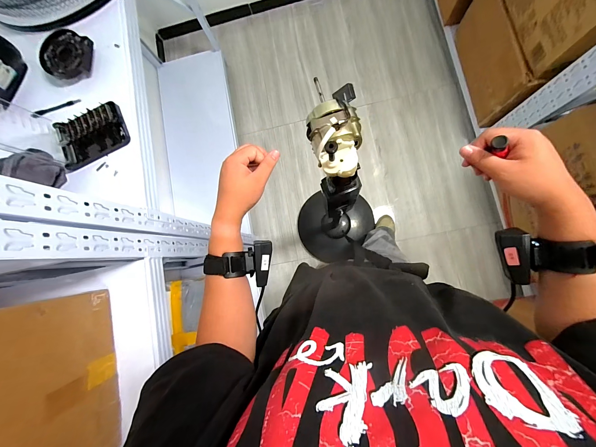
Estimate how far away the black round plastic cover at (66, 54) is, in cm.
63.6
